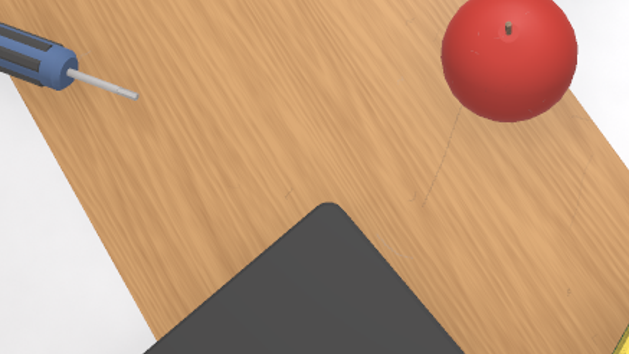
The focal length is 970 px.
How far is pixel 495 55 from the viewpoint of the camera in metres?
0.408

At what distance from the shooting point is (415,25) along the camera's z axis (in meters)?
0.477

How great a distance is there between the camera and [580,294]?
0.434 meters

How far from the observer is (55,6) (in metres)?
0.517

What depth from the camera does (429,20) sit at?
1.561 feet
